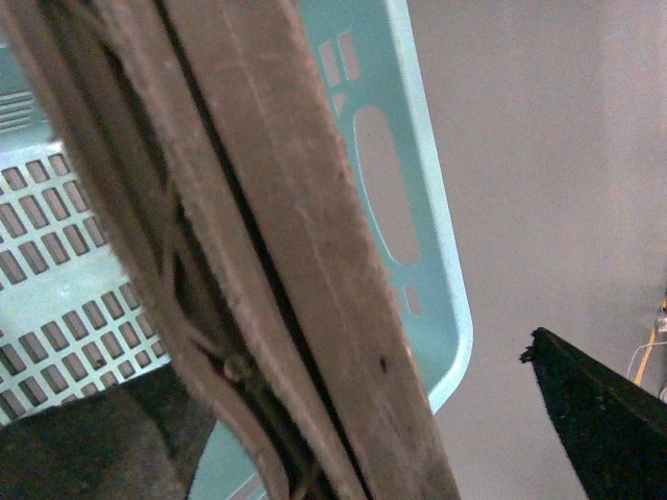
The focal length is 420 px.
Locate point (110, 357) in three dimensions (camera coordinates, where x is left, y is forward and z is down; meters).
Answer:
(0.164, 0.304, 0.075)

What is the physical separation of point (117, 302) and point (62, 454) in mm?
271

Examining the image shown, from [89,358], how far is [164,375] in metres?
0.264

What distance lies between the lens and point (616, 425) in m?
0.078

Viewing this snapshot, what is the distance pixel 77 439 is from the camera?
0.204 feet

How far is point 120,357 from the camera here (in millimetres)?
308

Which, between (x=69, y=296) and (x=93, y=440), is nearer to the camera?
(x=93, y=440)

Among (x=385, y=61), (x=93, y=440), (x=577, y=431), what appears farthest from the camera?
(x=385, y=61)

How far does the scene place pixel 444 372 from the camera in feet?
0.934

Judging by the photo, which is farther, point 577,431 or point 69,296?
point 69,296

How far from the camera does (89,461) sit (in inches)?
2.36

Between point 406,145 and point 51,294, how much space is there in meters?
0.252

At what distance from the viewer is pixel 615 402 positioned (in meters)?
0.078

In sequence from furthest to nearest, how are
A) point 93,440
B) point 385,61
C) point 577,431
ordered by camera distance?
point 385,61
point 577,431
point 93,440

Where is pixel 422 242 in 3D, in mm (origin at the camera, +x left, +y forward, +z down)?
(-58, 268, -9)

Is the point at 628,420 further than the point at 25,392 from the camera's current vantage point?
No

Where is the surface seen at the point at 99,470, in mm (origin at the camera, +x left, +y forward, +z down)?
(34, 60, 31)

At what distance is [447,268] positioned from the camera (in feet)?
0.862

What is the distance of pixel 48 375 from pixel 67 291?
59 millimetres

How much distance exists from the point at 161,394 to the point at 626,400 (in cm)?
8.6

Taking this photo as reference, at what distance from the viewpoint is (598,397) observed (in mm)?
82

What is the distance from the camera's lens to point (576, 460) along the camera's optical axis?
0.292ft
